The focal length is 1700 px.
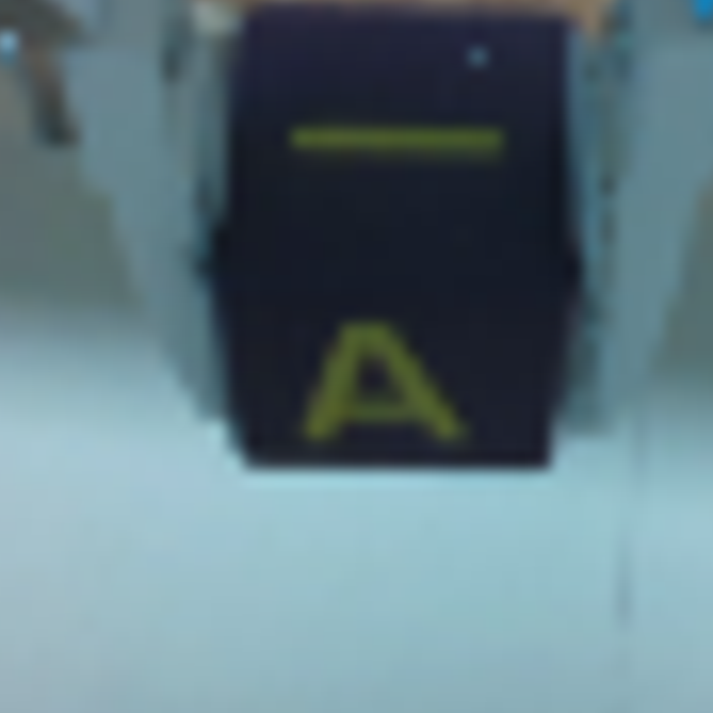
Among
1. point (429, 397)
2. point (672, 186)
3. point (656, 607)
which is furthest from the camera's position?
point (656, 607)

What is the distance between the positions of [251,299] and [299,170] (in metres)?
0.014

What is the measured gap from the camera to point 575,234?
17.0 centimetres

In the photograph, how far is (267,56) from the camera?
6.84 inches

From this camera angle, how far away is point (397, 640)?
1.021 ft

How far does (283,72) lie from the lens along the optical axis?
17.3cm

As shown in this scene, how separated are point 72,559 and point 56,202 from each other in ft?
0.247

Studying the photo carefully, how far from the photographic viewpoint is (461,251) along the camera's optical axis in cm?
16.8

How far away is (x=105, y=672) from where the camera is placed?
1.022ft

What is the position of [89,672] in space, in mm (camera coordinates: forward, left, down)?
(312, 48, 57)

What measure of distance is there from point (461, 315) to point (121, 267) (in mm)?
183

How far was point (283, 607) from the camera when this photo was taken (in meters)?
0.314

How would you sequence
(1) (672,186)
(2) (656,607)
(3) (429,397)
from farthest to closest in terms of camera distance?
(2) (656,607), (3) (429,397), (1) (672,186)

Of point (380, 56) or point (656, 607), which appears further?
point (656, 607)

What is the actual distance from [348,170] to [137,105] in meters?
0.028

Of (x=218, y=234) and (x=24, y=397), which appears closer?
(x=218, y=234)

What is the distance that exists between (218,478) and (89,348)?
3.8 centimetres

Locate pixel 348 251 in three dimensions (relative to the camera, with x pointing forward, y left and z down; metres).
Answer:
(0.168, 0.001, -0.010)

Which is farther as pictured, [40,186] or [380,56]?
[40,186]

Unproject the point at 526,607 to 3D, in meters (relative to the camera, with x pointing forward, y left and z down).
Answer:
(0.313, -0.031, 0.046)

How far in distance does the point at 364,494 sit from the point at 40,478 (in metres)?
0.061

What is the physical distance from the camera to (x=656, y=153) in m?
0.152

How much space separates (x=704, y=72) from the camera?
0.143 metres
